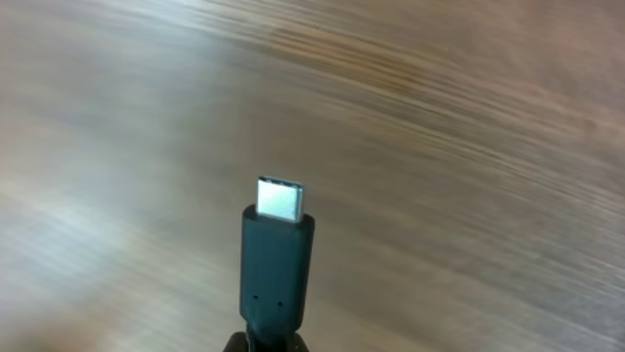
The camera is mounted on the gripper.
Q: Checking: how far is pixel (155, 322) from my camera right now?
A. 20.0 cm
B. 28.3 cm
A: B.
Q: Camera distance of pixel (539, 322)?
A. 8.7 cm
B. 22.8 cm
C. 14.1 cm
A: B.
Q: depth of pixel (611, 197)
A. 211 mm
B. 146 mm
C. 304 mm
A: A.
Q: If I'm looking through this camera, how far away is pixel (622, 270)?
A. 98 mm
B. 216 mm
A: B.
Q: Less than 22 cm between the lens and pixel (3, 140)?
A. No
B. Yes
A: A.
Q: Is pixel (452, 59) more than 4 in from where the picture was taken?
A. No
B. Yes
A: B.
